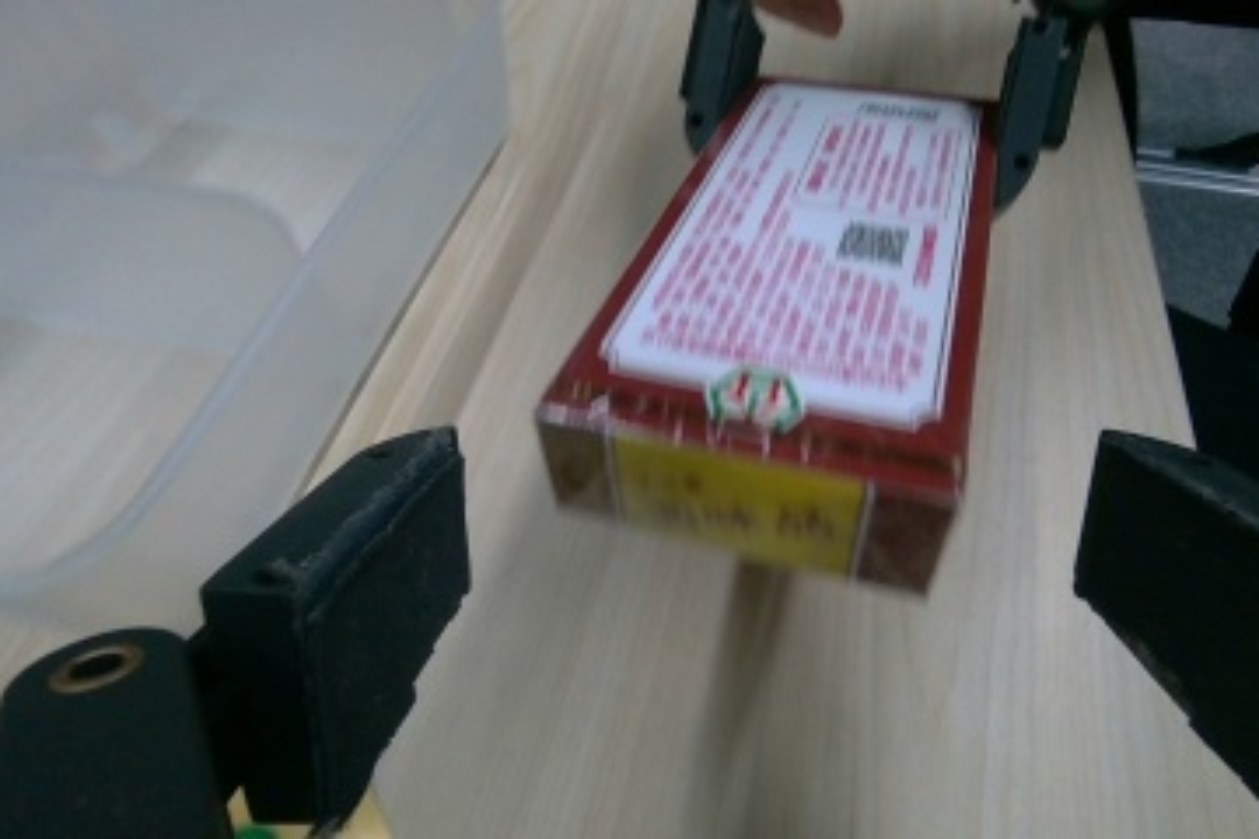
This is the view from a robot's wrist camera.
Edge to edge, how wide is the box at column 753, row 407?
A. 0.014 m B. 0.056 m C. 0.028 m D. 0.112 m
Answer: B
How far does the camera sit from the box at column 753, row 407?
A. 0.105 m B. 0.050 m
Answer: A
